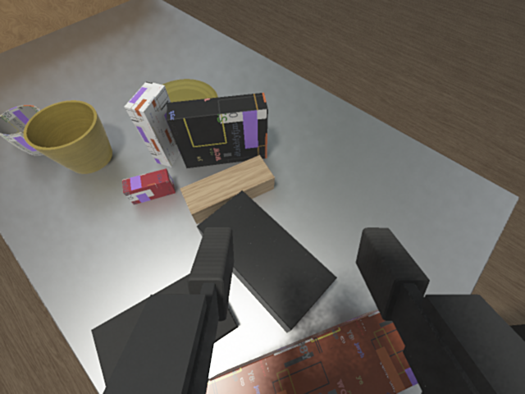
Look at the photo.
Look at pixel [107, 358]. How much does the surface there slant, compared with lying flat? 0°
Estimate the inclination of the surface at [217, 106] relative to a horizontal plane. 0°
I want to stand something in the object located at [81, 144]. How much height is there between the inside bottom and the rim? 8.2 cm
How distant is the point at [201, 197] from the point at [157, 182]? 7.5 cm
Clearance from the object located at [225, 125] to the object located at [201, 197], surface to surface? 1.9 cm
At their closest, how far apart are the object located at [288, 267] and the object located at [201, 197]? 1.1 cm
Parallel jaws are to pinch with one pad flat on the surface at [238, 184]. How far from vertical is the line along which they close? 0°
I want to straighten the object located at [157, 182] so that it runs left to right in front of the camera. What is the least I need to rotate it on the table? 19°
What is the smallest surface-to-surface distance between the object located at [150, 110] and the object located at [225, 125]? 1.1 cm
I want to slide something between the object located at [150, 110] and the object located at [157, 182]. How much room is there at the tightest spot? 3.2 cm
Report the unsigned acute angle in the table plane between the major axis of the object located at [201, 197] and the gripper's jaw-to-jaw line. 28°
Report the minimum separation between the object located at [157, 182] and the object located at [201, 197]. 2.2 cm
